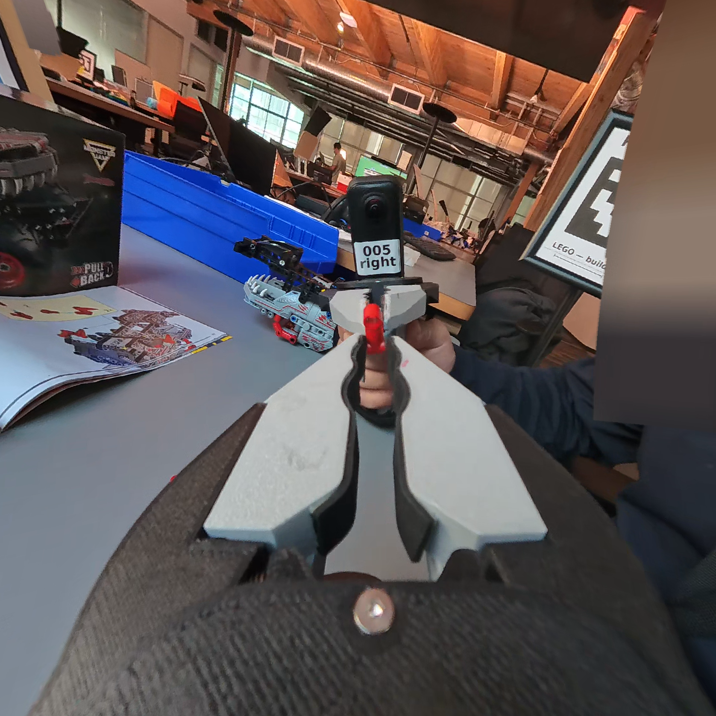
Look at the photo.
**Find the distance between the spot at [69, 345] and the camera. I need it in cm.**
roughly 25.2 cm

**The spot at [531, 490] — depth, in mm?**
roughly 69 mm

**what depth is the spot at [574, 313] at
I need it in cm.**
roughly 469.9 cm

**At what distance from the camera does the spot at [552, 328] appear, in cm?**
roughly 75.5 cm

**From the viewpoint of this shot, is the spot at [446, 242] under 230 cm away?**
no

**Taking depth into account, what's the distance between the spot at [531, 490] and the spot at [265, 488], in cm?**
roughly 5.5 cm

